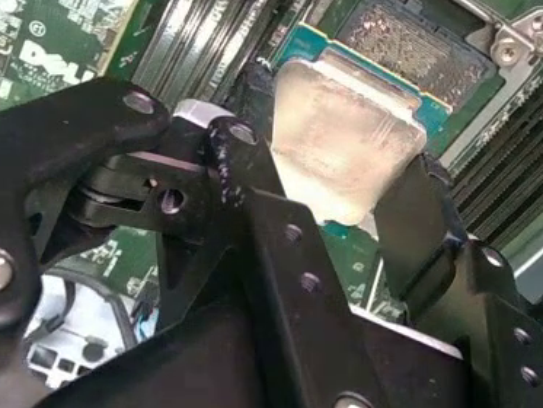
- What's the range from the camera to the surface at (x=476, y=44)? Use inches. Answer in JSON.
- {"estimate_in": 7.2}
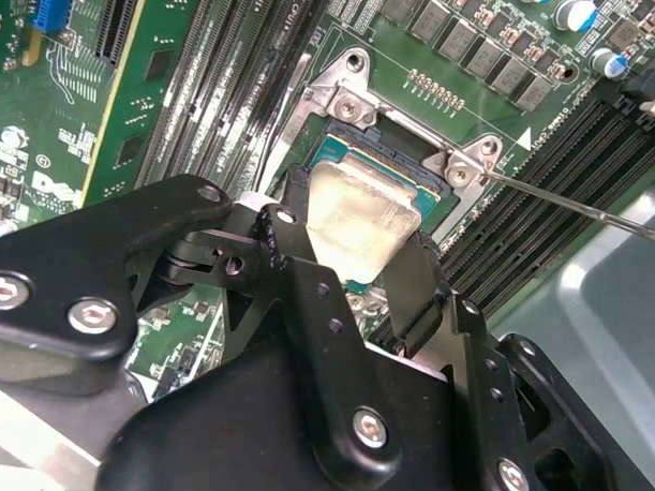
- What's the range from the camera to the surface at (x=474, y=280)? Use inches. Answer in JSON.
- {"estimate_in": 7.2}
